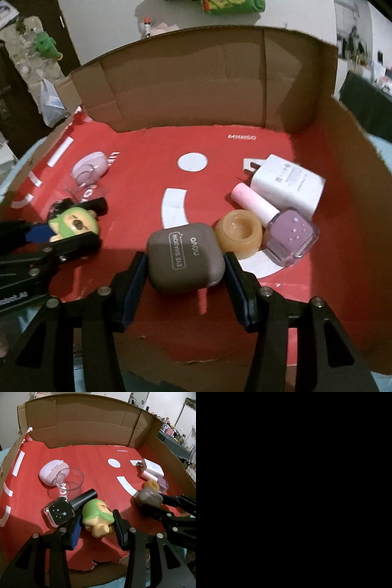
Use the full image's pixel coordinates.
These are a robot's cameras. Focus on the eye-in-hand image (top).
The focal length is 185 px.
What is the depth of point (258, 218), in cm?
12.8
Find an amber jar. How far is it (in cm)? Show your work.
Location: (239, 236)
Edge pixels: (232, 210), (248, 257)
Size in pixels = √((248 - 232)² + (257 - 210)²) = 50 px
True size ≈ 3.7 cm
Distance = focal length × true size / size in pixels = 185 × 3.7 / 50 = 13.7 cm
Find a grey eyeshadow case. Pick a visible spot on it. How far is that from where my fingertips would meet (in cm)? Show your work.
Where the fingertips would meet: at (186, 260), depth ≈ 12.9 cm
Grey eyeshadow case: at (184, 256), depth ≈ 11.1 cm
Forward = object depth - fingertip depth = 11.1 - 12.9 = -1.8 cm
Right of the fingertips ≈ -0.1 cm
Down from the fingertips ≈ -0.8 cm
Distance = √(forward² + right² + down²) = √((-1.8)² + (-0.1)² + (-0.8)²) = 2.0 cm
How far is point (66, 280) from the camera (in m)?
0.138
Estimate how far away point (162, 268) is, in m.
0.107
